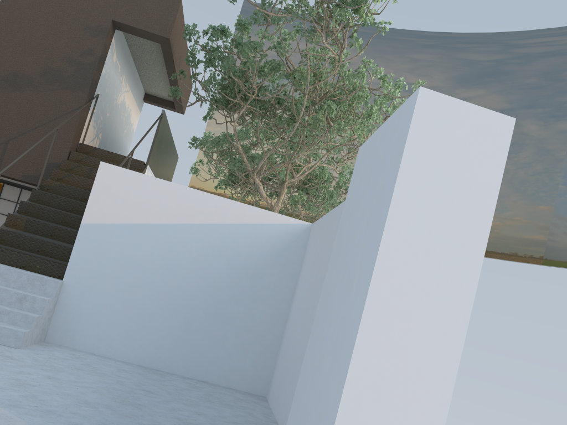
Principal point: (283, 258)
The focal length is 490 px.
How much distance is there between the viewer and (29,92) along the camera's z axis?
7.95 meters

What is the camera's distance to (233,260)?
6.09 m

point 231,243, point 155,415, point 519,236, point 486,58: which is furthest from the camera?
point 486,58

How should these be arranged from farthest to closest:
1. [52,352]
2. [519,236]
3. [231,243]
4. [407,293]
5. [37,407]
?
[519,236] → [231,243] → [52,352] → [37,407] → [407,293]

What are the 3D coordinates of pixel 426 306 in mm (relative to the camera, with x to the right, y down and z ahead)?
(636, 214, 2172)

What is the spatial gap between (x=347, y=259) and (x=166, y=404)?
8.44 ft

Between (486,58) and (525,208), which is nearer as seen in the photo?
(525,208)

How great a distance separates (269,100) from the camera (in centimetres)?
830

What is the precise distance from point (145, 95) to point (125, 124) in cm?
128

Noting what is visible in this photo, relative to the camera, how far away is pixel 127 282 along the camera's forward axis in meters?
5.90

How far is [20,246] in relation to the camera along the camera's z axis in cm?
616

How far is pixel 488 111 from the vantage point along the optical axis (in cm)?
227

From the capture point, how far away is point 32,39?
26.3 ft

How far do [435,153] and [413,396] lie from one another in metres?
1.09

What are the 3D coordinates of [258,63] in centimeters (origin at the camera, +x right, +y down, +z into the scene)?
(-38, -301, 755)

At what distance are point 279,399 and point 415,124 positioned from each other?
3.62 metres

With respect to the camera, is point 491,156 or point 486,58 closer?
point 491,156

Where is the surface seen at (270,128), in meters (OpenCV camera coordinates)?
(-0.25, -2.48, 9.31)

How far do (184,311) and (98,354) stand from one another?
3.63 feet

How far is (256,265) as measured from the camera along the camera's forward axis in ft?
20.1

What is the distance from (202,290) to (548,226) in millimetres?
14444

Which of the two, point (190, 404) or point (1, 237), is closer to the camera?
point (190, 404)

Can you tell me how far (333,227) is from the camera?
4.86 m
